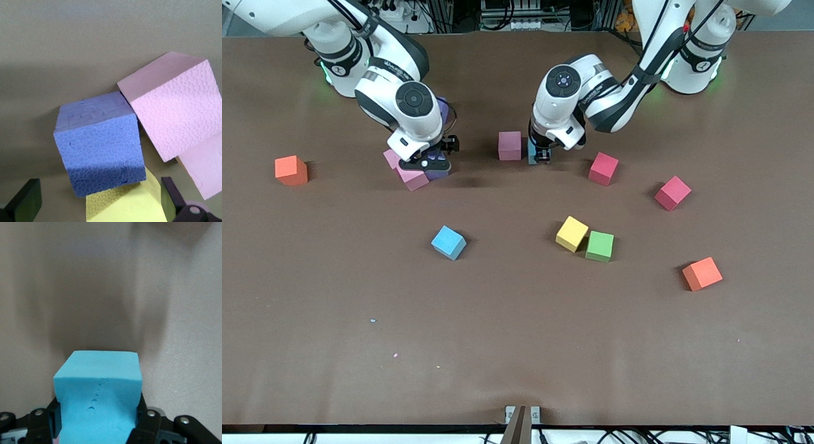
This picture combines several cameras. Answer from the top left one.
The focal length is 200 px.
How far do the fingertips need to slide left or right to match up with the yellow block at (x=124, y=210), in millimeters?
19mm right

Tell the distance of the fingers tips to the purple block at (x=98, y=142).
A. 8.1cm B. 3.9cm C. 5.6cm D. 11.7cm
B

